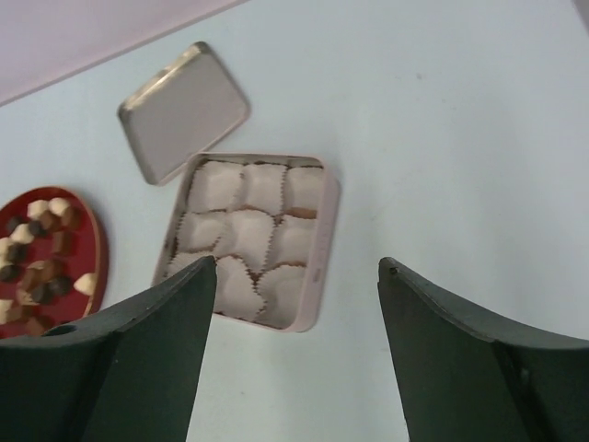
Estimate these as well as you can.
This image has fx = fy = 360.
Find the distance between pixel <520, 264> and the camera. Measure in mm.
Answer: Approx. 334 mm
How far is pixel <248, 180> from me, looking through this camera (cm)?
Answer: Approx. 43.1 cm
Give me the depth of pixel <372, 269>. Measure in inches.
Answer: Approx. 15.0 in
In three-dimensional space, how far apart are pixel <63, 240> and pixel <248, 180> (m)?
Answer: Approx. 0.317 m
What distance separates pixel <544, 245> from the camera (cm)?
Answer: Approx. 33.2 cm
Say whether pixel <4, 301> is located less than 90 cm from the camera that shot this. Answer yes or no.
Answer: Yes
